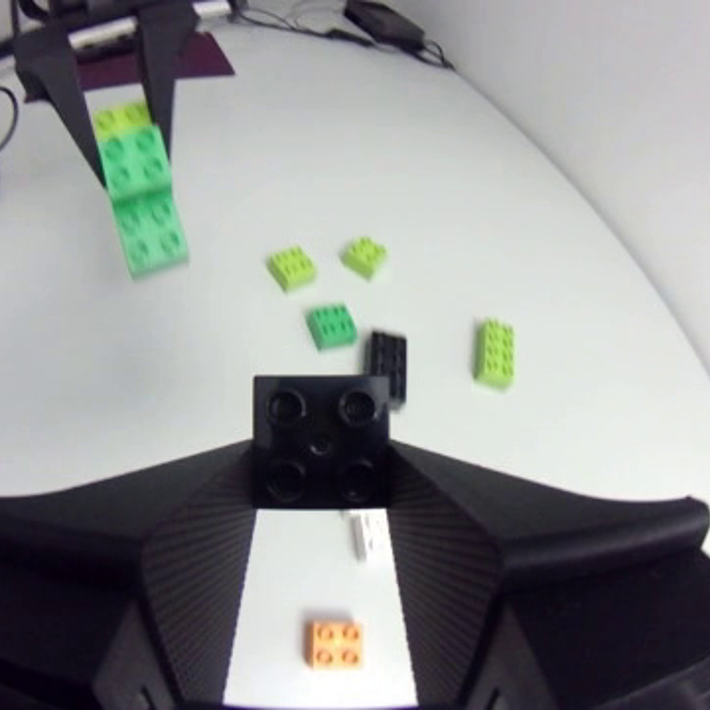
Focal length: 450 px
estimated width of the black brick = 3.1 cm
